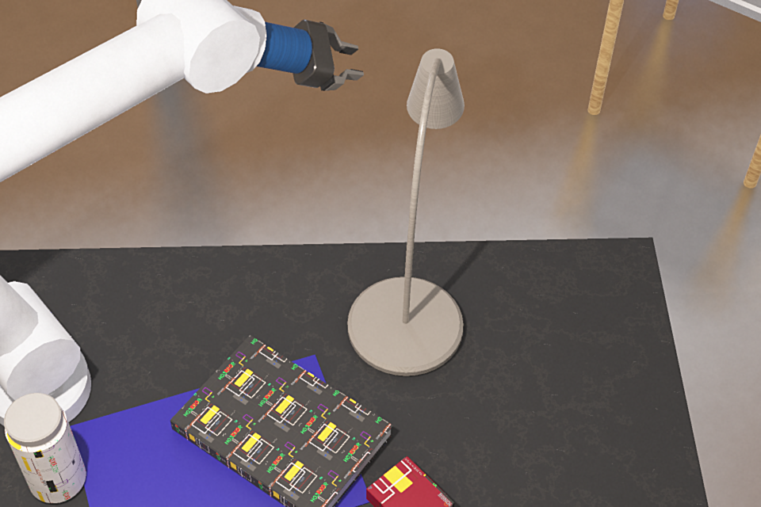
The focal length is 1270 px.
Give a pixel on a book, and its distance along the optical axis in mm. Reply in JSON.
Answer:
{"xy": [281, 428], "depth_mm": 1573}

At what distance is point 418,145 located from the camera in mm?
1486

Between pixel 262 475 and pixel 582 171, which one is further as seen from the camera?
pixel 582 171

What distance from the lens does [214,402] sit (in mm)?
1595

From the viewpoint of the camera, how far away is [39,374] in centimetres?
151.2

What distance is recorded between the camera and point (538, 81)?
2920 millimetres

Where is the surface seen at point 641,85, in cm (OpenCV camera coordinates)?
(59.9, -38.4, 291.6)

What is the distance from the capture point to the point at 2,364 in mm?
1483

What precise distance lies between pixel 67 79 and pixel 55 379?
1.294 feet

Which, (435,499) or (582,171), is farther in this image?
(582,171)

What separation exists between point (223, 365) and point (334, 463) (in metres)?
0.202

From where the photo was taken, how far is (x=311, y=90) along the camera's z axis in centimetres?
289.4

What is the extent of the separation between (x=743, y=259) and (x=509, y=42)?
77.6 cm

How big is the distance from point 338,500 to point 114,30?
178.1cm

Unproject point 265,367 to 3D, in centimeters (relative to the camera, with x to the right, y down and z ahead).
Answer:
(-14.8, 14.6, 162.7)

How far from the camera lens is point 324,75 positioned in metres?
1.563

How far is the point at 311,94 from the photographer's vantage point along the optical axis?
9.471 feet

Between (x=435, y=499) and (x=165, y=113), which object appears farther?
(x=165, y=113)
